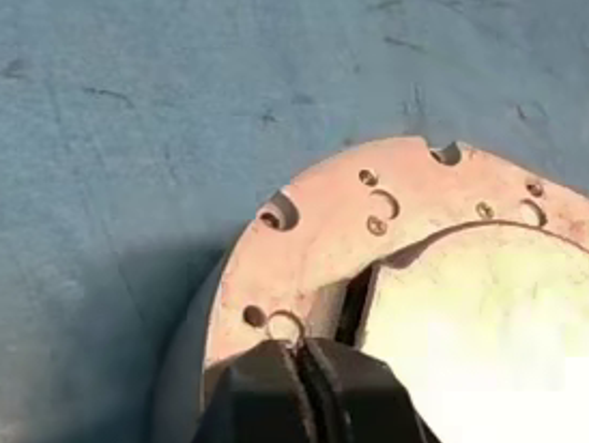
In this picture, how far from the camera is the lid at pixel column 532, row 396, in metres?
0.120m from the camera.
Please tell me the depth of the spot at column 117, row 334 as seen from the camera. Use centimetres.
12.8cm from the camera.
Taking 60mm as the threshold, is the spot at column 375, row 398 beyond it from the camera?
yes
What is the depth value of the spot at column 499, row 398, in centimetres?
Around 11.8cm.
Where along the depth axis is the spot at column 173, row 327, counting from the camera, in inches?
The depth is 5.4in.
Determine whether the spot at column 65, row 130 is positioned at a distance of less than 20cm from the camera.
yes
